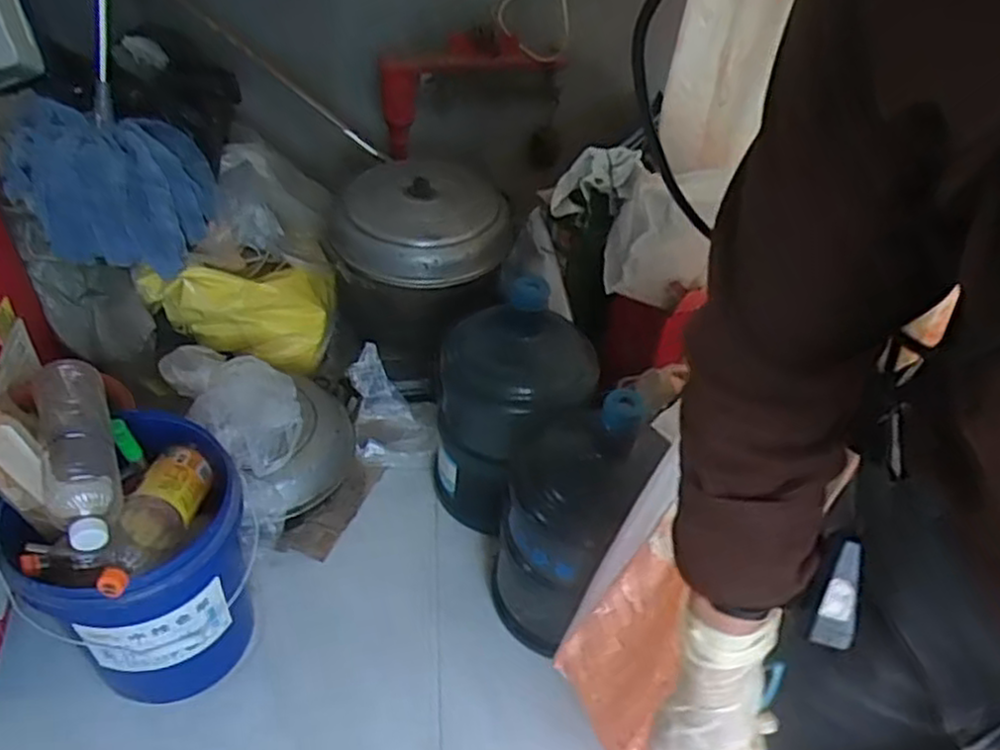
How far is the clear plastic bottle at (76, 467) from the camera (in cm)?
93.0
